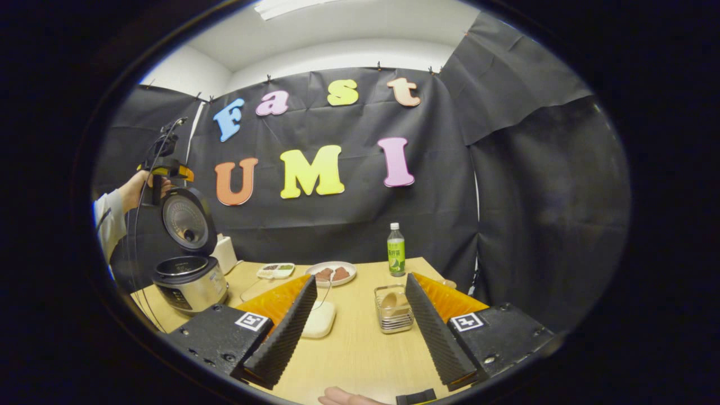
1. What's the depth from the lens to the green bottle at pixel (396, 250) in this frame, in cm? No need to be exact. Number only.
59
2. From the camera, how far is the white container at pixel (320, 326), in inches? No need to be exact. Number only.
11
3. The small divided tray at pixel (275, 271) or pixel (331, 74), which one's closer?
small divided tray at pixel (275, 271)
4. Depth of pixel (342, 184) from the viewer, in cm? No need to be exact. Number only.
92
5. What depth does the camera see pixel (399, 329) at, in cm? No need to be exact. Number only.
29
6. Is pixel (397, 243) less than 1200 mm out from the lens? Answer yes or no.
Yes.
